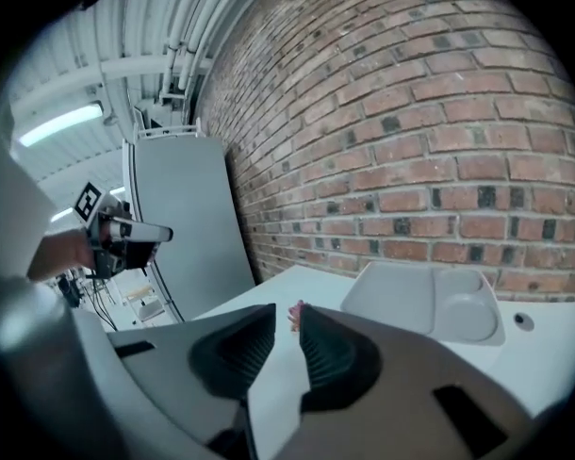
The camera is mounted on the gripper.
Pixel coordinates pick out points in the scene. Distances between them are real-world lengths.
<question>Give me the direct distance from the point at (371,146) to the point at (283,173).</question>
<answer>13.2 in</answer>
<question>How far is the point at (371,146) from where the picture was taken?</question>
<answer>11.1 in</answer>
<question>Which is further into the scene, the point at (374,273) or the point at (283,173)?</question>
<answer>The point at (283,173)</answer>
<question>What's the extra depth of the point at (222,294) beyond the point at (320,193)?</question>
<answer>13.0 in</answer>
<question>Is the point at (173,154) nearer the camera than the point at (223,127), or is it the reverse?</question>
<answer>The point at (173,154)</answer>
